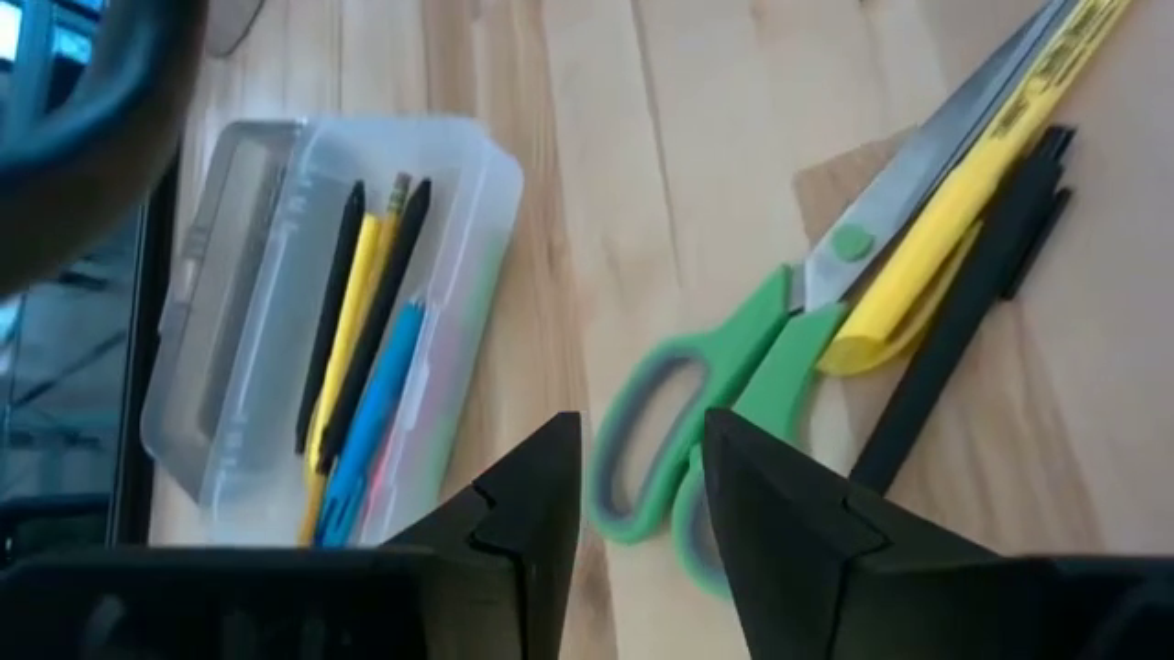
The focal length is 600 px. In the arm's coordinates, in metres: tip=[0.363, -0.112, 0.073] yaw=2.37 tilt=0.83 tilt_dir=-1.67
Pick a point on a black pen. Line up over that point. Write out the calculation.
Black pen: at (954, 340)
Spot straight below the gripper: (783, 462)
Offset right in the image ≈ 0.048 m
Offset up in the image ≈ 0.028 m
Image right, in the arm's axes = (cos(yaw), sin(yaw)) = (cos(2.37), sin(2.37)) = (-0.717, 0.697)
Image up, in the arm's axes = (-sin(yaw), cos(yaw)) = (-0.697, -0.717)
Move = offset right × image right + offset up × image up = 0.048 × (-0.717, 0.697) + 0.028 × (-0.697, -0.717) = (-0.054, 0.013) m
Goal = tip + move = (0.363, -0.112) + (-0.054, 0.013) = (0.309, -0.099) m
Distance to move = √((-0.054)² + 0.013²) = 0.056 m
Lined up before the move (within 0.02 m)? 0.056 ≥ 0.02, so no
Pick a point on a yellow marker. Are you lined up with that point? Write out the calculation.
Yellow marker: at (954, 204)
Spot straight below the gripper: (783, 462)
Offset right in the image ≈ 0.053 m
Offset up in the image ≈ 0.061 m
Image right, in the arm's axes = (cos(yaw), sin(yaw)) = (cos(2.37), sin(2.37)) = (-0.717, 0.697)
Image up, in the arm's axes = (-sin(yaw), cos(yaw)) = (-0.697, -0.717)
Move = offset right × image right + offset up × image up = 0.053 × (-0.717, 0.697) + 0.061 × (-0.697, -0.717) = (-0.081, -0.007) m
Goal = tip + move = (0.363, -0.112) + (-0.081, -0.007) = (0.282, -0.119) m
Distance to move = √((-0.081)² + (-0.007)²) = 0.081 m
Lined up (within 0.02 m)? 0.081 ≥ 0.02, so no
